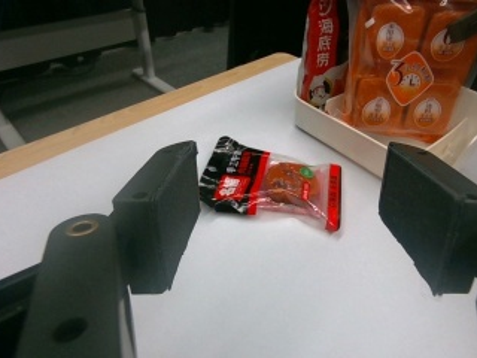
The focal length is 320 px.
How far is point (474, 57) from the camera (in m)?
0.365
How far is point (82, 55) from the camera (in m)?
1.952
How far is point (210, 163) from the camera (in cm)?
37.8
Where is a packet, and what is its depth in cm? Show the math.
Position in the image: (254, 179)
Endpoints: (205, 170), (340, 194)
Size in the image = √((340 − 205)² + (194 − 170)²) = 137 px
Physical size ≈ 15.4 cm
Depth = focal length × physical size ÷ size in the image = 320 × 15.4 ÷ 137 = 36.0 cm
